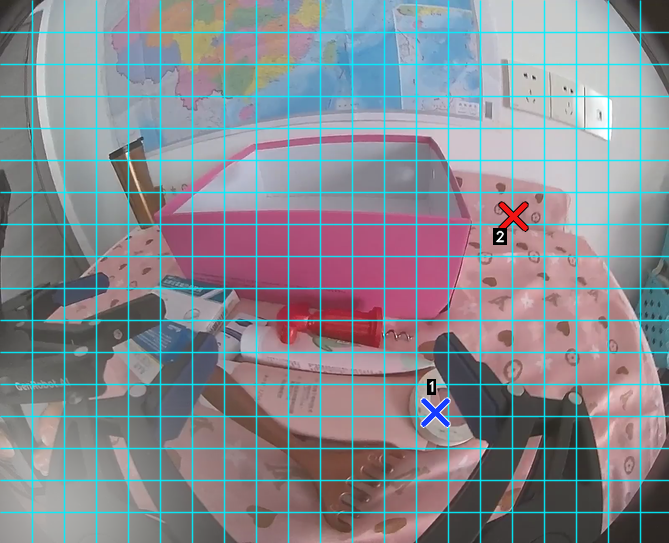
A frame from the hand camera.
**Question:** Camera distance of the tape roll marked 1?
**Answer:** 5.8 inches

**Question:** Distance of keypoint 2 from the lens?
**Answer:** 13.4 inches

